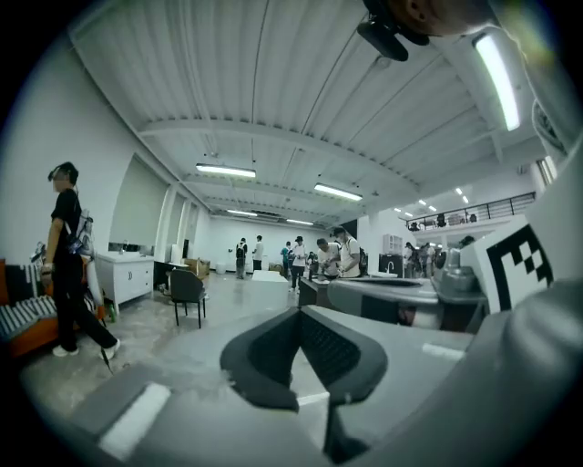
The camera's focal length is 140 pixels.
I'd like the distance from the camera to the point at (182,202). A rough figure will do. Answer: In camera coordinates, the point at (182,202) has a depth of 355 cm.
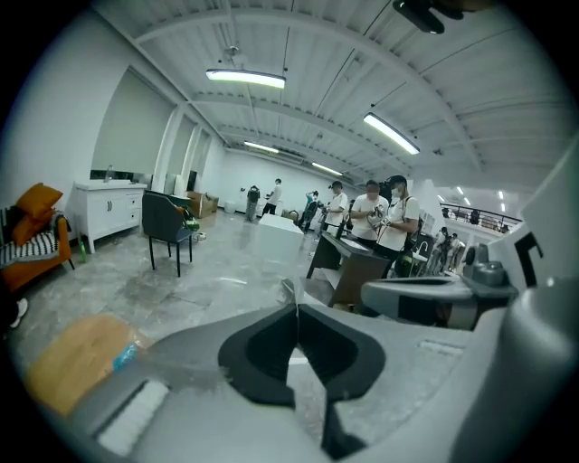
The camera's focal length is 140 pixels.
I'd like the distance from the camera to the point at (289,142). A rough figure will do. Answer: In camera coordinates, the point at (289,142) has a depth of 379 cm.
